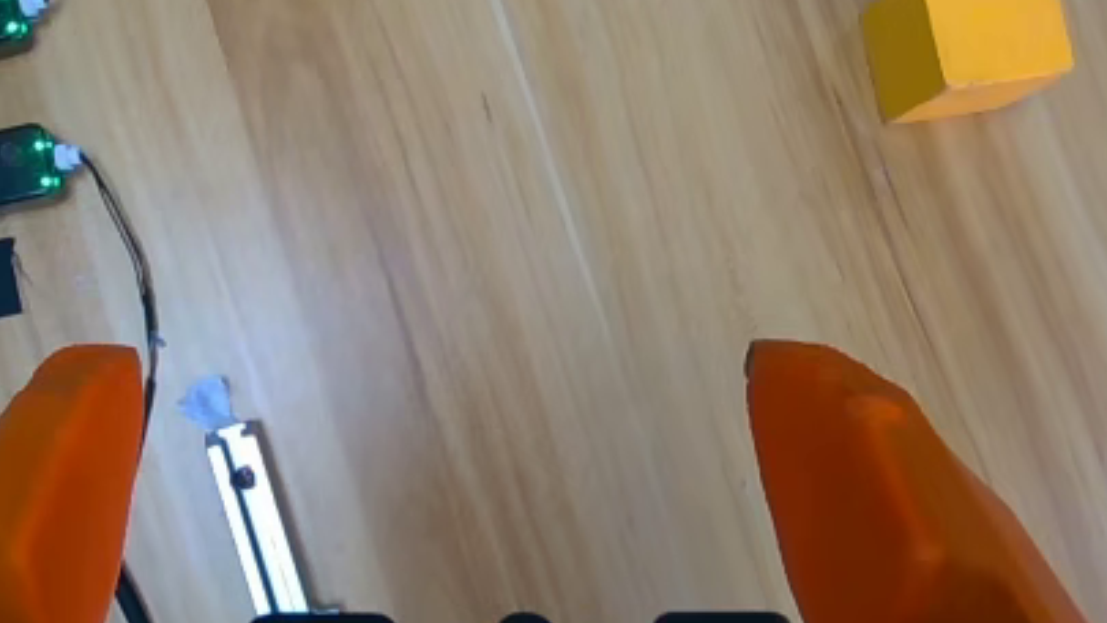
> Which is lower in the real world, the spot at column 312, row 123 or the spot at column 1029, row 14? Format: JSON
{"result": "spot at column 312, row 123"}
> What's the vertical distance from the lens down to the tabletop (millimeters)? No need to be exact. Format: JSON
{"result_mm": 339}
